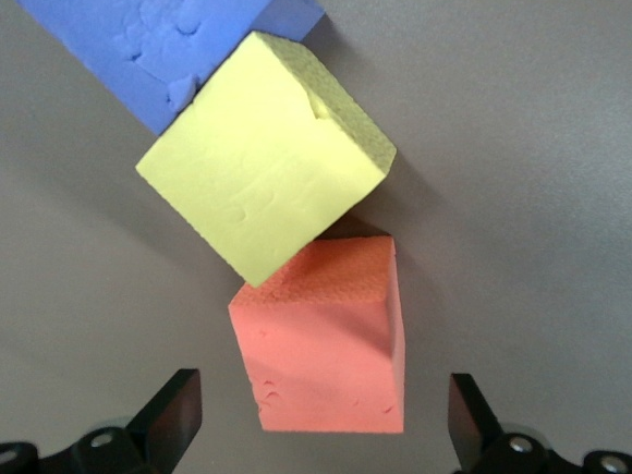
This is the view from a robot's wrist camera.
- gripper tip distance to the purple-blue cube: 14 centimetres
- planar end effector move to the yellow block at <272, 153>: Left by 1 centimetre and up by 9 centimetres
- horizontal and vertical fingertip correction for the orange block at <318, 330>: Left by 0 centimetres and up by 3 centimetres
